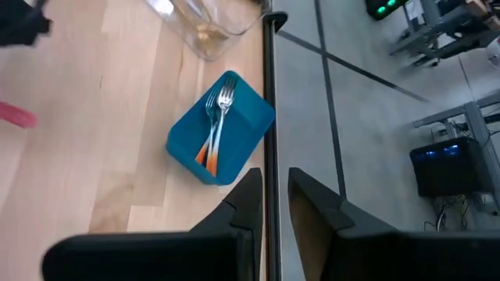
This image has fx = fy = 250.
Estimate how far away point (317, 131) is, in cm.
186.9
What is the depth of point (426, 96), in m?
3.084
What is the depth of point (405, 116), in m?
2.650
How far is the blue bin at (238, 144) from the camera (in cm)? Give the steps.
Real span ≈ 19.2 cm
Edges: (188, 169), (258, 95)
Span in the image = √((258 - 188)² + (169 - 95)²) = 102 px
Distance = focal length · real span / span in the image = 250 · 19.2 / 102 = 47.1 cm
